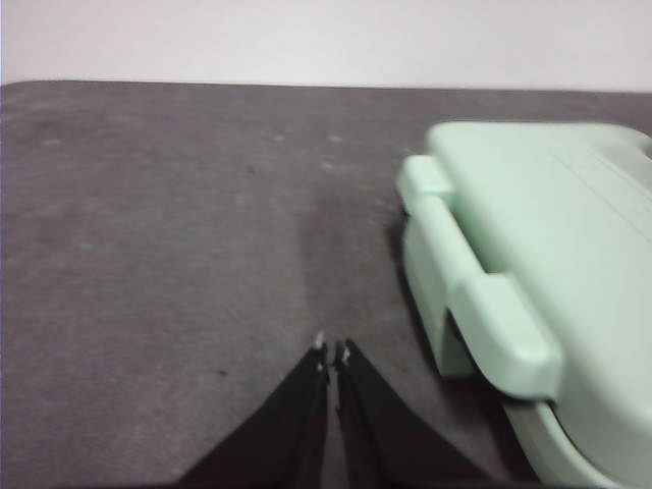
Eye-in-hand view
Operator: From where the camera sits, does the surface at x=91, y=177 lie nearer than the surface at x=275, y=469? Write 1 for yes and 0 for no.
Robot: 0
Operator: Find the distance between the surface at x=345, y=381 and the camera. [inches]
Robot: About 4.1 inches
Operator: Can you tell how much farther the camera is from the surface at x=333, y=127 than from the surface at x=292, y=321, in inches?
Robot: About 10.4 inches
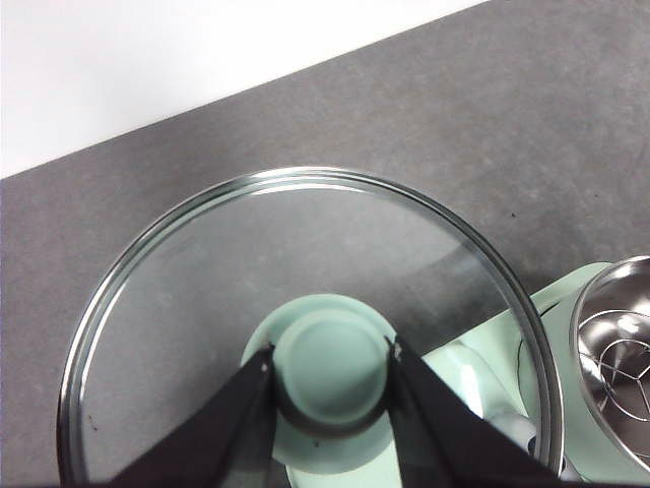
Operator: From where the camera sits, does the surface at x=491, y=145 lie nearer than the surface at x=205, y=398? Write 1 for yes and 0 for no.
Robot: 0
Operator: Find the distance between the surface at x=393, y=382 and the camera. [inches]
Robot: About 4.2 inches
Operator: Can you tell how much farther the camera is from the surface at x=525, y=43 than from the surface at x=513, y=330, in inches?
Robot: About 8.9 inches
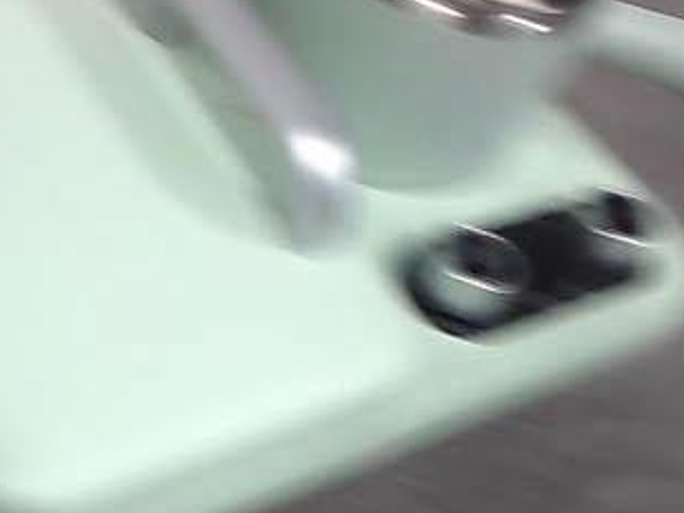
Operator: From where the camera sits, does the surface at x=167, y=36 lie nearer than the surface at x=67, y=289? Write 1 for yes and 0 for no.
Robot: 0
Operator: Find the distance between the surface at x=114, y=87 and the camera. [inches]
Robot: About 14.3 inches
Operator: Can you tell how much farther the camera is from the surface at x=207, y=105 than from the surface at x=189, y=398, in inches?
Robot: About 3.2 inches
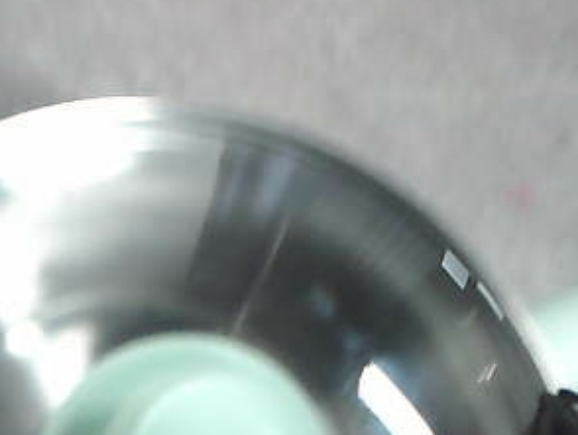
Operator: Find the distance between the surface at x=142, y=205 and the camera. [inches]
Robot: About 7.8 inches
